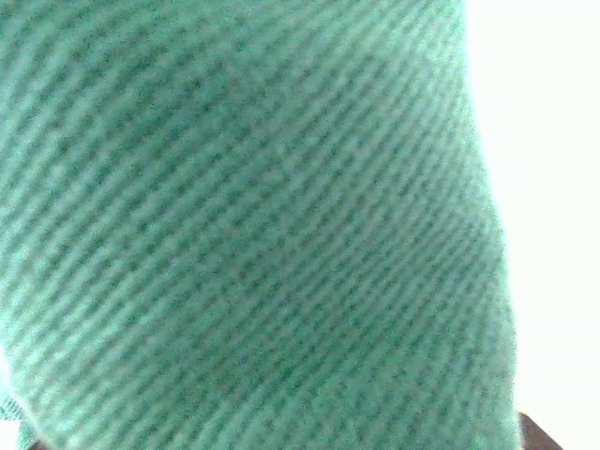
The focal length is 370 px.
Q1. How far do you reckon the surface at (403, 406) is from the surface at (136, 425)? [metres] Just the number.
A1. 0.038

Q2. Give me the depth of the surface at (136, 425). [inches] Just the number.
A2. 2.0

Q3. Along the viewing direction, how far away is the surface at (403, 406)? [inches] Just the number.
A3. 2.1

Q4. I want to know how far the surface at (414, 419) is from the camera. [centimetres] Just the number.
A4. 5.4

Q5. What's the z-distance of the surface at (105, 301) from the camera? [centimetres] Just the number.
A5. 5.1

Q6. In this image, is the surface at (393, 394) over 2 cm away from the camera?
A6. yes

